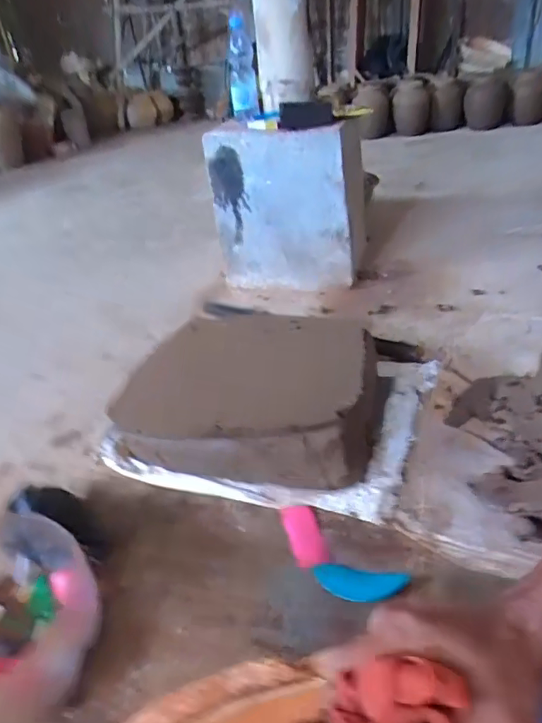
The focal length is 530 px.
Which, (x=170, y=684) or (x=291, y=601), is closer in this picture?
(x=170, y=684)

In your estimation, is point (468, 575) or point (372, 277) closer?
point (468, 575)

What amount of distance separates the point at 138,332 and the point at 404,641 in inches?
46.13

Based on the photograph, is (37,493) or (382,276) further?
(382,276)

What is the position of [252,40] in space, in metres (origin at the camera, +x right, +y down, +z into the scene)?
(-0.044, -0.755, 1.240)

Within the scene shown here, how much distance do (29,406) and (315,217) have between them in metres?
0.818

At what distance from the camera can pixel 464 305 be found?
4.320 feet

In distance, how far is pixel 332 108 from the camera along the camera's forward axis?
131.5 centimetres

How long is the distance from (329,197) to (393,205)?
85.3 cm

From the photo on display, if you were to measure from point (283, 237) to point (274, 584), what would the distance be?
36.57 inches

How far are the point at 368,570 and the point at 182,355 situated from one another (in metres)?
0.528

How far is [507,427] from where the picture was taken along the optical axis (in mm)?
892

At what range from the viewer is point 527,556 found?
2.246 ft

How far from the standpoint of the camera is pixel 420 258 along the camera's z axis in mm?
1587

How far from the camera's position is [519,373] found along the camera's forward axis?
1.036 meters

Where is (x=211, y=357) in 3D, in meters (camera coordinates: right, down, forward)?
(-0.118, -0.008, 1.038)

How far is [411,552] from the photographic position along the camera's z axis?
71.2 centimetres

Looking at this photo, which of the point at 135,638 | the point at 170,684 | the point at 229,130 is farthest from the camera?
the point at 229,130

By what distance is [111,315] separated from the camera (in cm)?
135.9

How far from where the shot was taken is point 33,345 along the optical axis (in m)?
1.318

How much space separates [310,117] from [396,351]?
0.593 meters

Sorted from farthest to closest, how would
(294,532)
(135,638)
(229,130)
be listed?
(229,130) > (294,532) > (135,638)

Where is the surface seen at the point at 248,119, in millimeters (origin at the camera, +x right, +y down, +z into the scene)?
(-54, -589, 1283)
